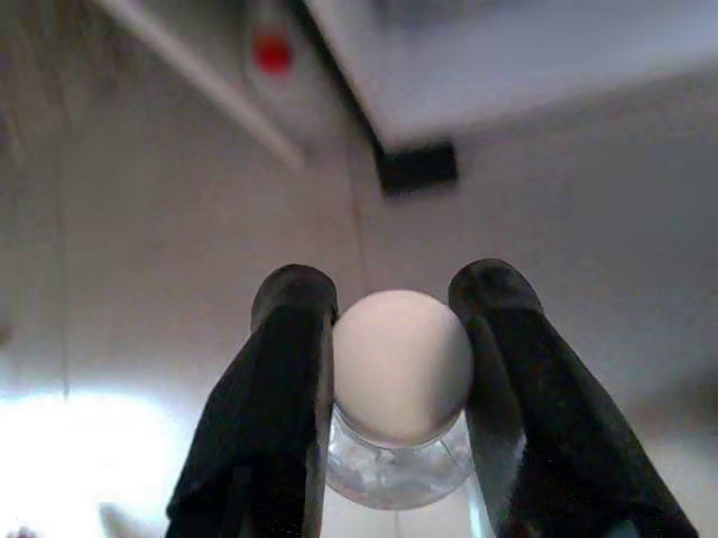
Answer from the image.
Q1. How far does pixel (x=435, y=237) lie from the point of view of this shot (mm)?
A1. about 637 millimetres

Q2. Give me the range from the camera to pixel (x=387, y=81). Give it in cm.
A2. about 51.9 centimetres

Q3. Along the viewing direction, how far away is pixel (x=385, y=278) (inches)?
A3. about 25.6 inches

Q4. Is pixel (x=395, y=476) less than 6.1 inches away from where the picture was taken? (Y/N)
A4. Y

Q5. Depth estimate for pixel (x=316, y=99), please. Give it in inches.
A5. about 19.3 inches

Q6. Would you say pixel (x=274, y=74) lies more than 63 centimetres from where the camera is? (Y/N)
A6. N

